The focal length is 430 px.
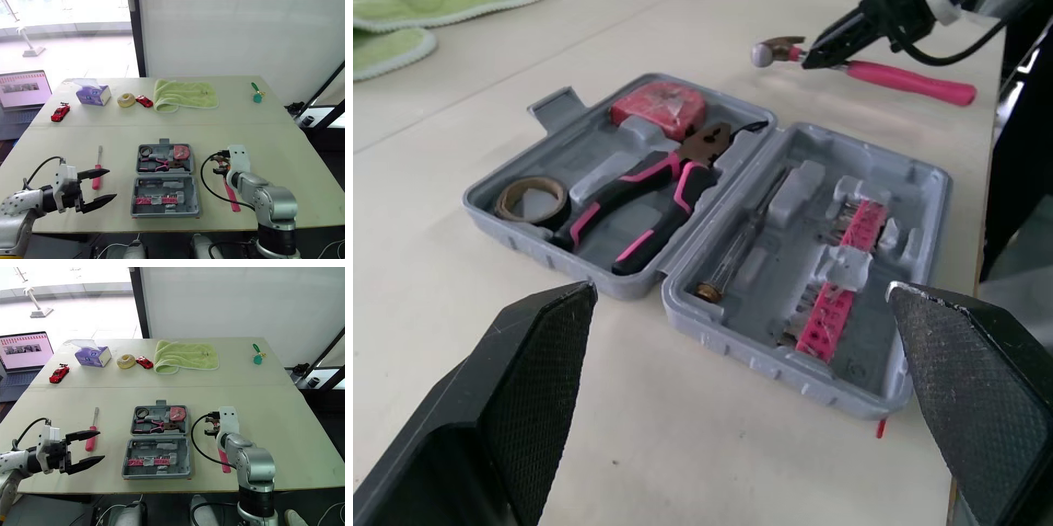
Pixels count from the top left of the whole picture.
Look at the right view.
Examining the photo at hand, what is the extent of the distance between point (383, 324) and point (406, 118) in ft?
0.614

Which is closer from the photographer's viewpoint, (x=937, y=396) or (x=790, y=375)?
(x=937, y=396)

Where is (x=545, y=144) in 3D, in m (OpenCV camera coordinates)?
(-0.101, -0.073, 0.276)

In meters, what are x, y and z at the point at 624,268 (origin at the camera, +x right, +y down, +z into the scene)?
(-0.040, 0.004, 0.217)

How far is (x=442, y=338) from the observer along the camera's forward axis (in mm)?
197

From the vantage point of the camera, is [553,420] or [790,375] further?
[790,375]

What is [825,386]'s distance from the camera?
7.07 inches

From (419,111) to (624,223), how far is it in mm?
203

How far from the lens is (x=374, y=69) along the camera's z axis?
348mm

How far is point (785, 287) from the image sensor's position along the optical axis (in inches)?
9.18

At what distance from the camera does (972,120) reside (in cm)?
39.2

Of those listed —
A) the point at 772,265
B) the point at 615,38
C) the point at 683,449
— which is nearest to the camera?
the point at 683,449

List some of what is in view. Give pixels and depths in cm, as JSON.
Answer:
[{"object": "brown tape roll", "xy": [533, 200], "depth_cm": 25.4}]

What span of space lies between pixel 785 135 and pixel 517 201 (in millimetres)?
183

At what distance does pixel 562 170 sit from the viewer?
11.00 inches

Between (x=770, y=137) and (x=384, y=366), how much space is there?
0.260 meters

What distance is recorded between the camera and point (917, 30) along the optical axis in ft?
1.088

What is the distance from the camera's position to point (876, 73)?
392 mm
